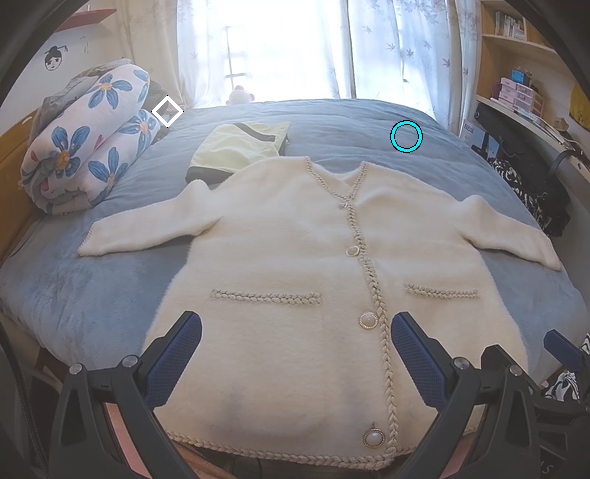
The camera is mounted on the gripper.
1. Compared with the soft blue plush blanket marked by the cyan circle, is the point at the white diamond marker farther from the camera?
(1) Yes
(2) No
1
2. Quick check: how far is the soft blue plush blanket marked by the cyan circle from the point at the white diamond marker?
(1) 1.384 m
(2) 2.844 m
1
